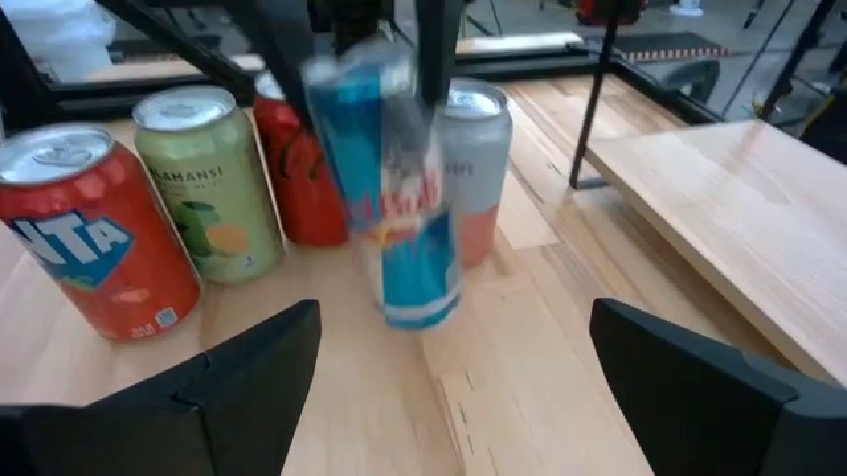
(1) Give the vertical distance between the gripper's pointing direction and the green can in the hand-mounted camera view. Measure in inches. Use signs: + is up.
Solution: 0.1
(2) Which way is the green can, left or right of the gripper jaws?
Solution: left
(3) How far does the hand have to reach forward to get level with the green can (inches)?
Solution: 5.9
